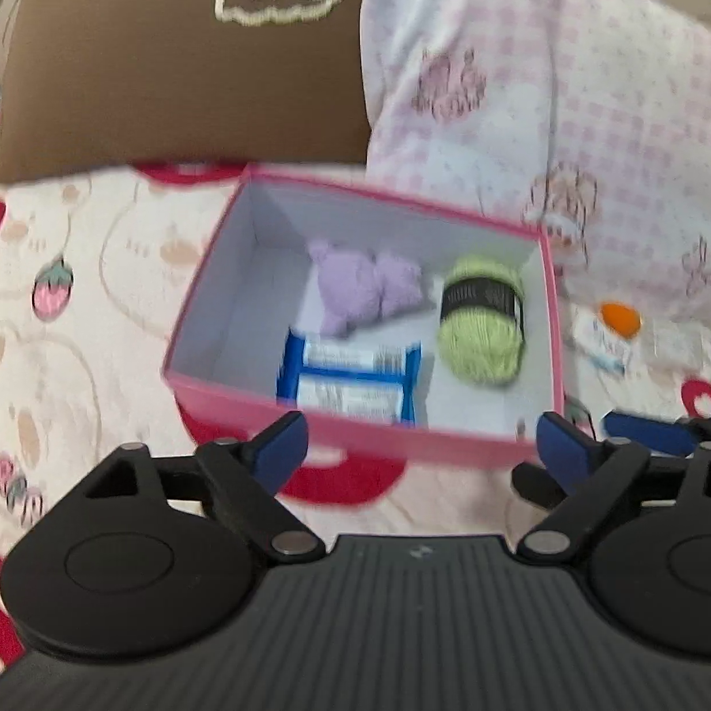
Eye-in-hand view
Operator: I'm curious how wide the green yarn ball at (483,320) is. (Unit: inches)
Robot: 3.1 inches
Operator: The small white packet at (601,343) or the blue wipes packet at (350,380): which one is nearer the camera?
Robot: the blue wipes packet
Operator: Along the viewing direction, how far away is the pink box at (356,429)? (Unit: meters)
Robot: 0.291 meters
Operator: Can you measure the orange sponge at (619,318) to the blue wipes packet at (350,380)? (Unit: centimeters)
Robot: 32.2 centimeters
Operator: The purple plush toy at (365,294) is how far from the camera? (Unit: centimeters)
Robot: 40.3 centimeters
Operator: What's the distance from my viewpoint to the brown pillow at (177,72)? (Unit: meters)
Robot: 0.377 meters
